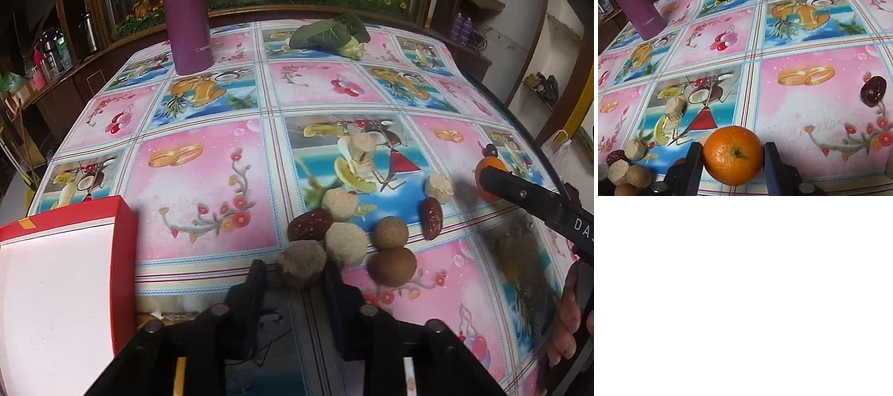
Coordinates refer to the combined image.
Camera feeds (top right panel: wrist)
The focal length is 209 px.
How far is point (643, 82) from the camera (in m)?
0.294
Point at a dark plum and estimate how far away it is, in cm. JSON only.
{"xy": [873, 90], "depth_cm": 13.0}
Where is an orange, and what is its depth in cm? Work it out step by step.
Location: (733, 160)
Opposite edges: (704, 161), (762, 150)
Span in the image = √((762 − 704)² + (161 − 150)²) = 59 px
True span ≈ 3.3 cm
Distance = focal length × true span ÷ span in the image = 209 × 3.3 ÷ 59 = 11.7 cm
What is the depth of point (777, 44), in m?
0.231
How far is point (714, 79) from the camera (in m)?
0.230
